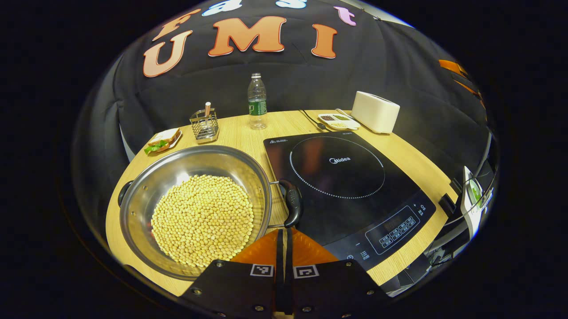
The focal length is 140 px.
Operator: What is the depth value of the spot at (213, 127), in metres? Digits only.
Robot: 0.417
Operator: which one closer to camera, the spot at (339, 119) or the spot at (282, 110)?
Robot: spot at (339, 119)
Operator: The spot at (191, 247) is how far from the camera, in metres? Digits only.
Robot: 0.144
